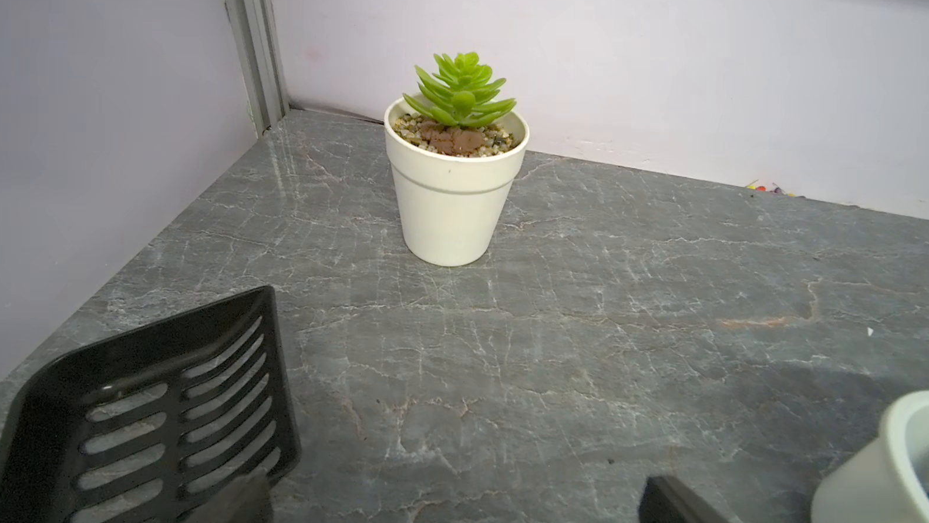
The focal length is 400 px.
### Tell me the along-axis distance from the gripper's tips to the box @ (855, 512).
3.7 centimetres in the pointing direction.

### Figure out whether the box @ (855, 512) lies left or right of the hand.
My answer: right.

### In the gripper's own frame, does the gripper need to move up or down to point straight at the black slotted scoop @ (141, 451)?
It's down in the gripper's frame.

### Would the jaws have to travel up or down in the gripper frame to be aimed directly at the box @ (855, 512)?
It's down in the gripper's frame.

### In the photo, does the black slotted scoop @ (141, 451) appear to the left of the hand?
Yes.

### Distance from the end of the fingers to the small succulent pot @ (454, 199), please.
My estimate: 17.4 centimetres.

